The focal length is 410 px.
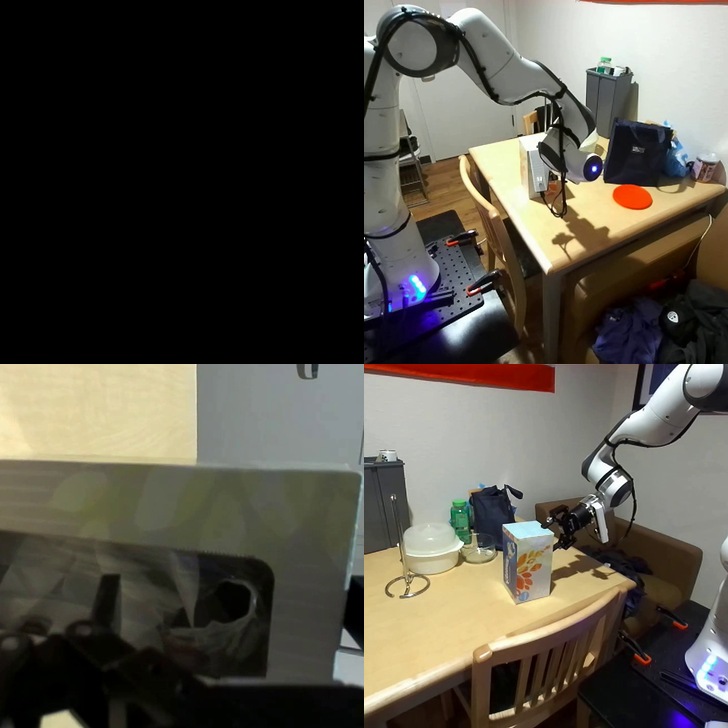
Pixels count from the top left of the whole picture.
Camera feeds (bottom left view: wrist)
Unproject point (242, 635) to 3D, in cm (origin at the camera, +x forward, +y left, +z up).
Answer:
(16.4, -2.3, -3.5)

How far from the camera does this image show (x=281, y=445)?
2.08 m

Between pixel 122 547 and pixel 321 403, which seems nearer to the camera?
pixel 122 547

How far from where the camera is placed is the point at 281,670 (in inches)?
6.32

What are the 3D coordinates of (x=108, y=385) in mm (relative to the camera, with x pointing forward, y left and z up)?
(424, 77, 168)

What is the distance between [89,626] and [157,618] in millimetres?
66

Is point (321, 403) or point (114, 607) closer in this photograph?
point (114, 607)

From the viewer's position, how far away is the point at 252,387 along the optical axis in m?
2.03

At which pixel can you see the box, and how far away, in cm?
[313,575], 15.0 cm

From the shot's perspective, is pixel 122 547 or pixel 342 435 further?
pixel 342 435

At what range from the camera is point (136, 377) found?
0.48 metres

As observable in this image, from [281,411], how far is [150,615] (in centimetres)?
203.1

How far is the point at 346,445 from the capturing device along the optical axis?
2001mm

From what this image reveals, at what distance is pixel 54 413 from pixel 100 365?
0.10 metres

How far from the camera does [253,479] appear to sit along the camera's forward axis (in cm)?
15.0

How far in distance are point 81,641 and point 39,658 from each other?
12mm

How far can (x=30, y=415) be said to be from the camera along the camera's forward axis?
31.4 centimetres

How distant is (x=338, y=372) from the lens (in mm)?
1912
